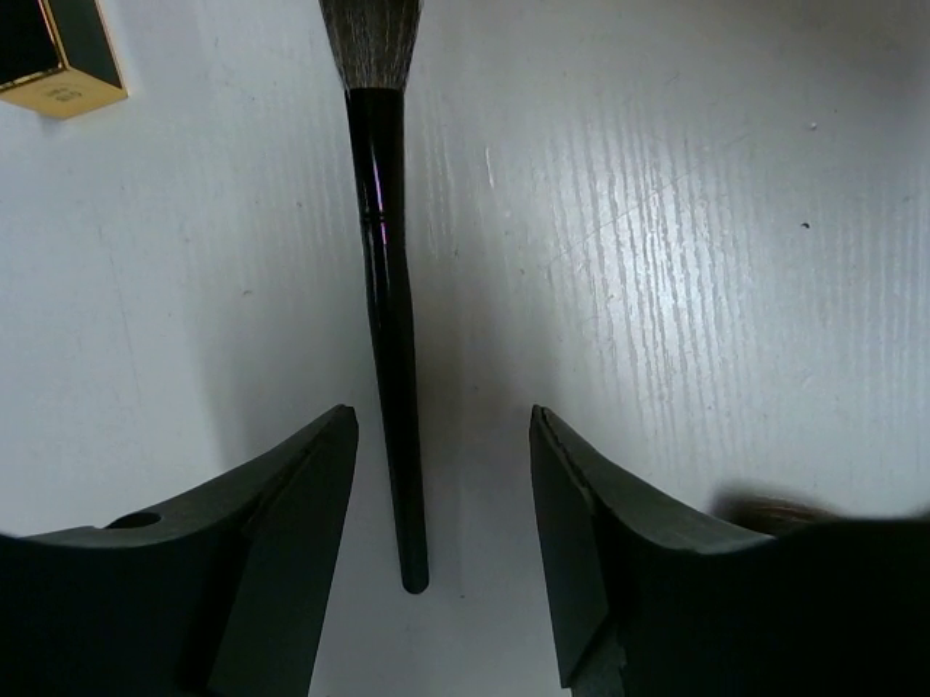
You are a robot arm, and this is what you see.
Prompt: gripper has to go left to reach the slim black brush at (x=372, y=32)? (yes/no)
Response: yes

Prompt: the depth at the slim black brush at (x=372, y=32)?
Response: ~14.1 centimetres

